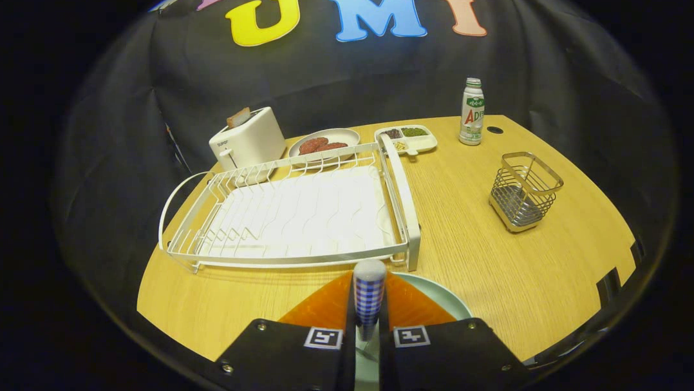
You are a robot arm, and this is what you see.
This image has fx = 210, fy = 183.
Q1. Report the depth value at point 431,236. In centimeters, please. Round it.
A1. I'd estimate 27 centimeters.

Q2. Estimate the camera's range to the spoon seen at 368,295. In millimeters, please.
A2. The spoon seen at 368,295 sits about 85 millimeters away.

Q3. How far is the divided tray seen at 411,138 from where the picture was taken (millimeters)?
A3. Roughly 493 millimeters from the viewpoint.

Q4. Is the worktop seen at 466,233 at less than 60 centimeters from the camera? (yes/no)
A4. Yes

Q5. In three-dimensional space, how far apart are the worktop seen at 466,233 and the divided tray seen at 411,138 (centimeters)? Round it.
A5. My estimate is 33 centimeters.

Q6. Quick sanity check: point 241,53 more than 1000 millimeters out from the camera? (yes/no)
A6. No

